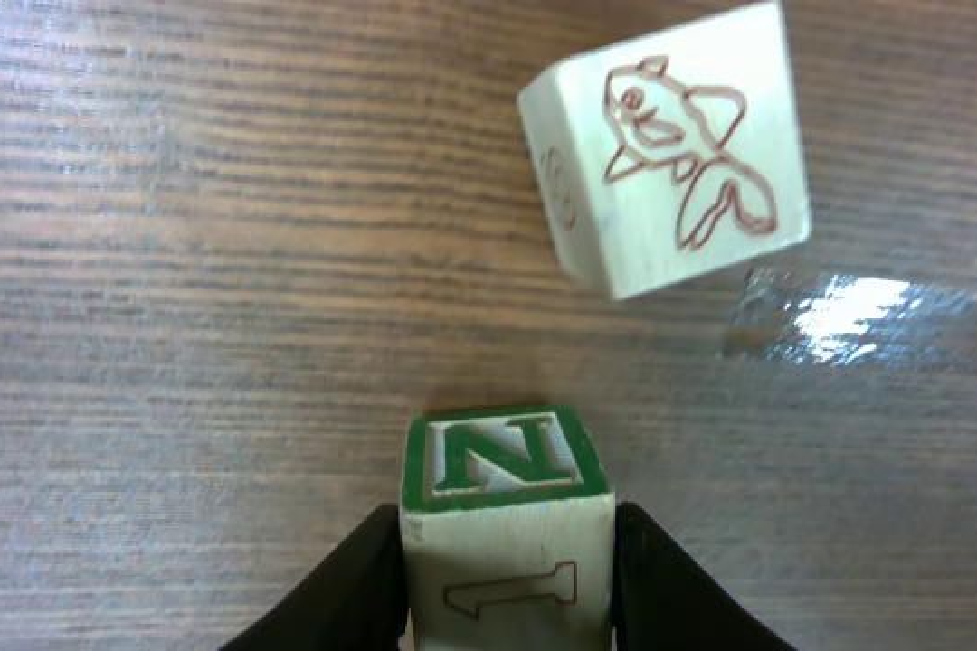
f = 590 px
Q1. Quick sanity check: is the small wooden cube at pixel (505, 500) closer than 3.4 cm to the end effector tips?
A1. Yes

